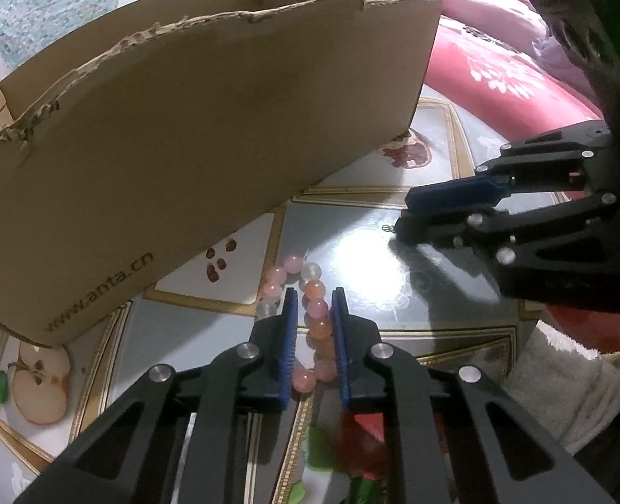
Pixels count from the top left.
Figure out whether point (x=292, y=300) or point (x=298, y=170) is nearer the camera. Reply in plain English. When point (x=298, y=170) and point (x=292, y=300) are compared by distance to the camera, the closer is point (x=292, y=300).
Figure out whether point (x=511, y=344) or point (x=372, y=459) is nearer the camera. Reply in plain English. In the depth comparison of point (x=372, y=459) and point (x=511, y=344), the closer one is point (x=372, y=459).
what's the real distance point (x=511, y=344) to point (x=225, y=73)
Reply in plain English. From point (x=511, y=344) to point (x=225, y=73) it is 17.9 centimeters.
